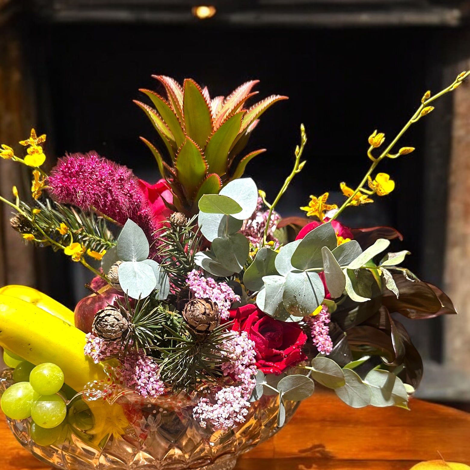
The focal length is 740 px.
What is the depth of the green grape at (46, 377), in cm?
58.4
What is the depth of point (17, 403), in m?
0.597
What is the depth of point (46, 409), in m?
0.587
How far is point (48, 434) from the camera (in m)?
0.609
